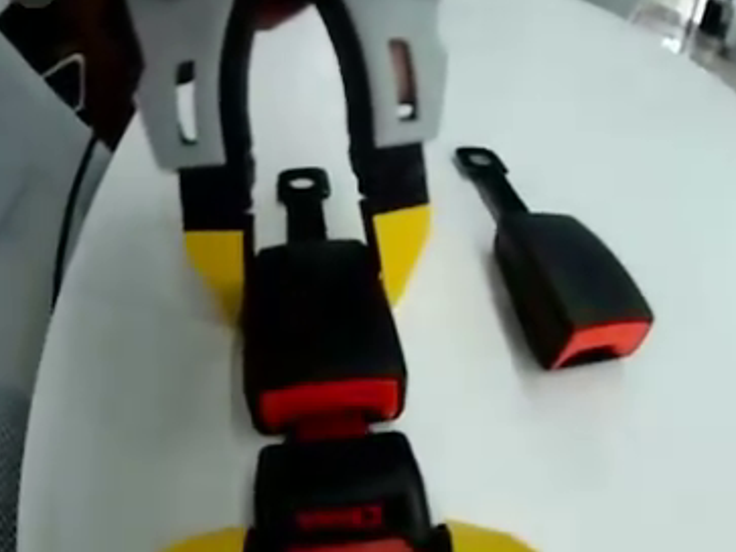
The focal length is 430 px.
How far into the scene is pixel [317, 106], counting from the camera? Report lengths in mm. 302 mm
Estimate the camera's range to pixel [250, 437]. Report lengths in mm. 138 mm
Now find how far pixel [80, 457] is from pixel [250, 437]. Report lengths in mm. 70 mm
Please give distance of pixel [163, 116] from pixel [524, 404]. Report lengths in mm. 162 mm
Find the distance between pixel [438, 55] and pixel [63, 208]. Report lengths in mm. 232 mm
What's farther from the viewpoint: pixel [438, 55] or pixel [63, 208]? pixel [63, 208]
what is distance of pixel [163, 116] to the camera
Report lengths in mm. 117 mm
